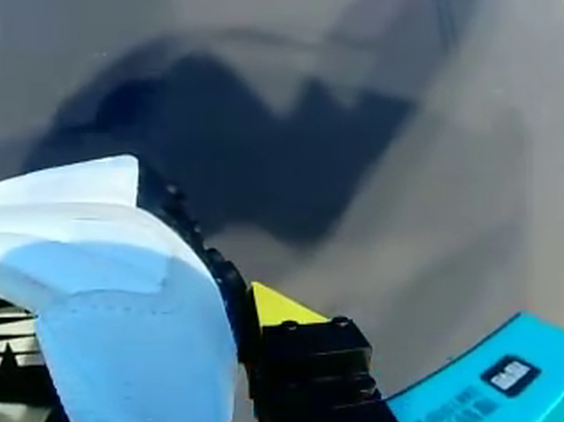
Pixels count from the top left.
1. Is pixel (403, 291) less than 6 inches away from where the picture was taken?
No
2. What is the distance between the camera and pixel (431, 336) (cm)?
35.5 centimetres
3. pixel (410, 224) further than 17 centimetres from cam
Yes
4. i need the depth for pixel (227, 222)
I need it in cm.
25.8 centimetres
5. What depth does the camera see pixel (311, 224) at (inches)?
11.0 inches
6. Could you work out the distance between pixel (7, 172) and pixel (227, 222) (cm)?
15.6 centimetres
